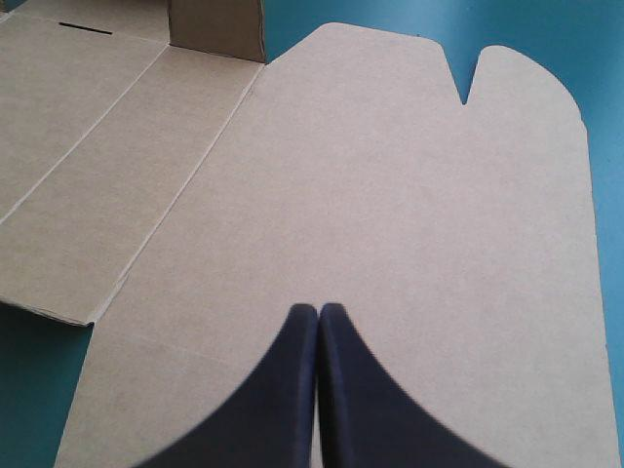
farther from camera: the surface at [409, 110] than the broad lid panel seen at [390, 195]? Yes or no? yes
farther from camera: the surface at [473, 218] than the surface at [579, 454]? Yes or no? yes
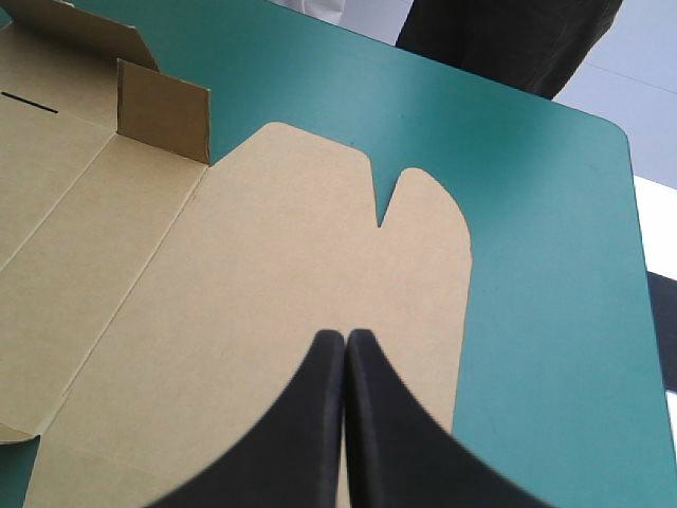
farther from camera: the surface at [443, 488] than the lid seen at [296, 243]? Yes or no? no
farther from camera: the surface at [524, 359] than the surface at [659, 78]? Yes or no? no
